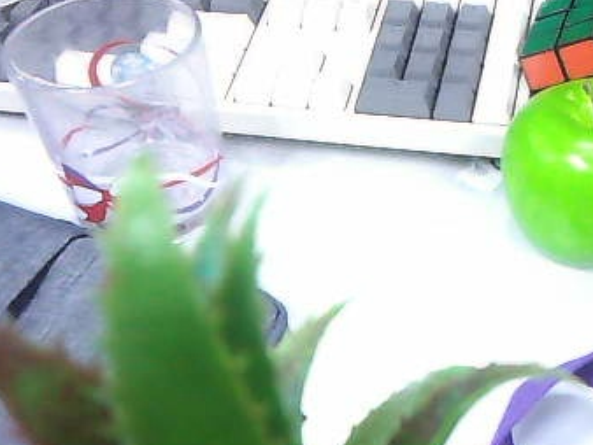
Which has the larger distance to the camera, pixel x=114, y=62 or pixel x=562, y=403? Pixel x=114, y=62.
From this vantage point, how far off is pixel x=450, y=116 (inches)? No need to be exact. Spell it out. Fifteen inches.
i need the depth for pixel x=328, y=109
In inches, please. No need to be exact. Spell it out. Sixteen inches.
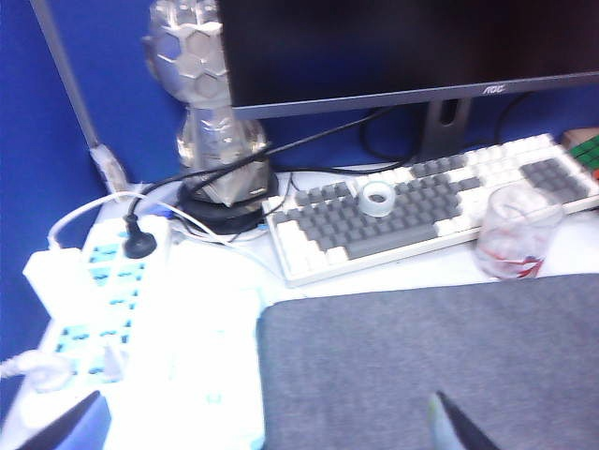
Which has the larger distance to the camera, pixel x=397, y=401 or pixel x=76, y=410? Pixel x=397, y=401.
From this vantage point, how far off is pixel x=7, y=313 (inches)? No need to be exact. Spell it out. Sixteen inches.
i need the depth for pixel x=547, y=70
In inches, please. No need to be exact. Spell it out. Twenty inches.
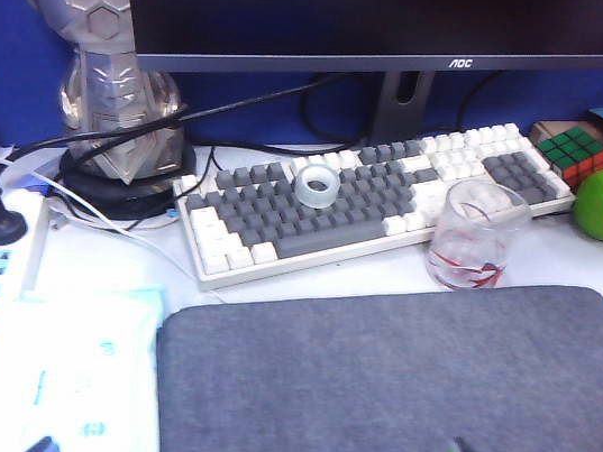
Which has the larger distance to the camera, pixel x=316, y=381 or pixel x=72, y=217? Pixel x=72, y=217.
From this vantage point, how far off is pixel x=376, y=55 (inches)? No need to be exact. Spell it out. Nineteen inches.
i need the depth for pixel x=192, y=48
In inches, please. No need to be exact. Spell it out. Seventeen inches.
